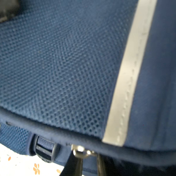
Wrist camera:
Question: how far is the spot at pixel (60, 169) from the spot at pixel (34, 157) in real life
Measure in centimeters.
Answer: 6.0 cm

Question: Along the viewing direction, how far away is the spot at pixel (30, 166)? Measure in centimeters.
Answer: 19.1 cm

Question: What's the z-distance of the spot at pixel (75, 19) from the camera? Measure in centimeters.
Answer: 5.6 cm

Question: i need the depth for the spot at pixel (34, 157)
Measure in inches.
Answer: 7.5 in

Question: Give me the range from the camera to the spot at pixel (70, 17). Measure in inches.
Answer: 2.2 in

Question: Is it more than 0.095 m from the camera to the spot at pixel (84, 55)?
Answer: No

